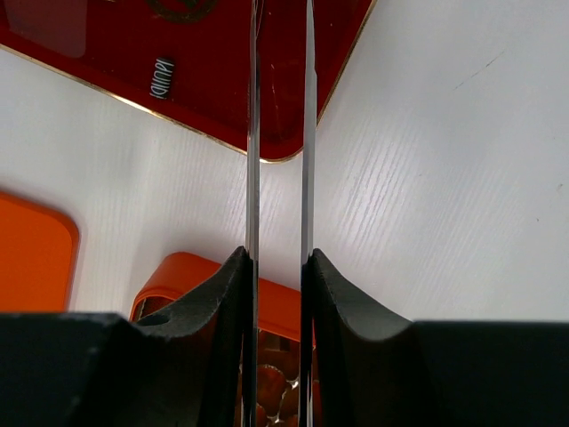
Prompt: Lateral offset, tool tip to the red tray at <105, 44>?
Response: 12.0 cm to the left

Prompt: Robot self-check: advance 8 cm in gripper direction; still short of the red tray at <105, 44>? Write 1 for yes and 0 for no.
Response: 1

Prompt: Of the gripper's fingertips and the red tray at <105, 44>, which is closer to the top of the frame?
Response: the red tray at <105, 44>

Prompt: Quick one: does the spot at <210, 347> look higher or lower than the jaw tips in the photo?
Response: lower

